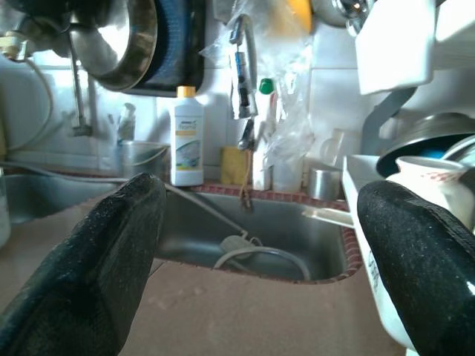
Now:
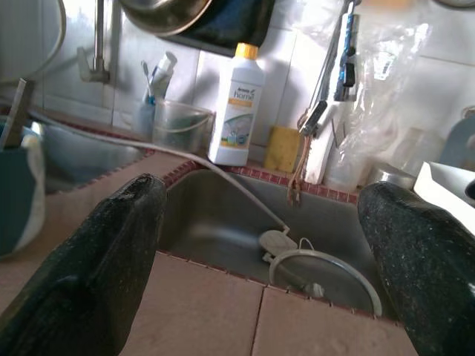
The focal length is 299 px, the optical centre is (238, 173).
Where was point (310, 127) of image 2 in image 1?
[245, 143]
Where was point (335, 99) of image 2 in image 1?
[240, 116]
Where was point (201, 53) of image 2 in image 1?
[158, 99]
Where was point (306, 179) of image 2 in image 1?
[254, 187]
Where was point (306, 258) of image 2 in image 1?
[257, 254]
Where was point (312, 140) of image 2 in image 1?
[253, 153]
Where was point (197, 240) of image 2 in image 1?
[170, 253]
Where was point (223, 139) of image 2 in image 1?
[178, 165]
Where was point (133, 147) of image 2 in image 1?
[110, 182]
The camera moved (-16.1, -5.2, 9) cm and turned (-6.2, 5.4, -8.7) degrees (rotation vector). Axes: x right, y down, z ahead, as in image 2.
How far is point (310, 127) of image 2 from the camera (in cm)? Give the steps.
Same point in image 1: (245, 143)
Lens distortion: small
With the camera's turn undone = (245, 143) rotated by (6.2, -5.4, 8.7) degrees = (224, 109)
Shift in x = 224 - 310 = -86 px
Pixels from centre = 224 - 238 = -14 px
Depth = (focal length * move right - pixels from centre * move ahead) / shift = (299 * (-16.1) - (-14) * 9) / (-86) = (-4813.9 - (-126)) / (-86) = -4687.9 / (-86) = 54.5 cm
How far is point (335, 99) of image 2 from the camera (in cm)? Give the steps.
Same point in image 1: (240, 116)
Lens distortion: small
With the camera's turn undone = (240, 116) rotated by (6.2, -5.4, 8.7) degrees = (223, 80)
Shift in x = 223 - 335 = -112 px
Pixels from centre = 223 - 238 = -15 px
Depth = (focal length * move right - pixels from centre * move ahead) / shift = (299 * (-16.1) - (-15) * 9) / (-112) = (-4813.9 - (-135)) / (-112) = -4678.9 / (-112) = 41.8 cm
